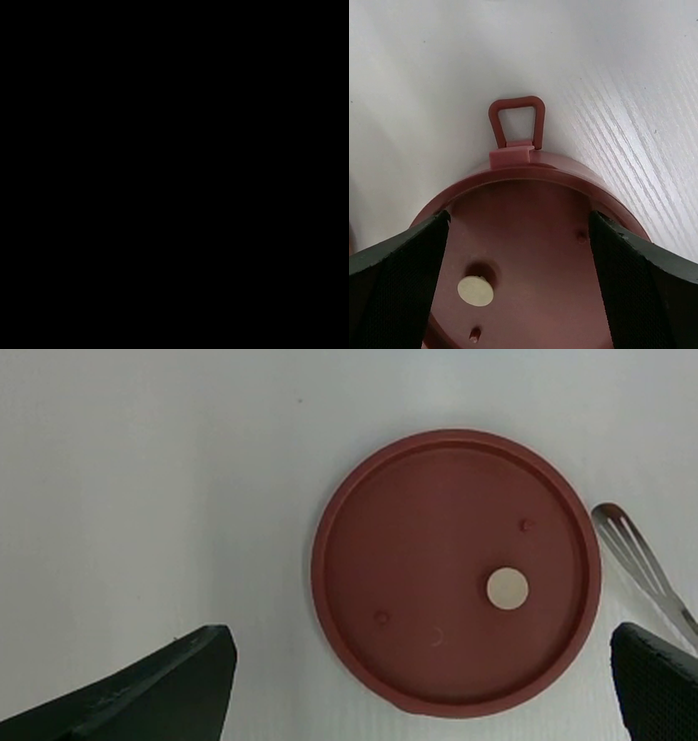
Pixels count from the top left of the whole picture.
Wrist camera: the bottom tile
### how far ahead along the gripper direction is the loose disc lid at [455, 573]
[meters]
0.125 m

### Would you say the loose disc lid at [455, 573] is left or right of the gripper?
right

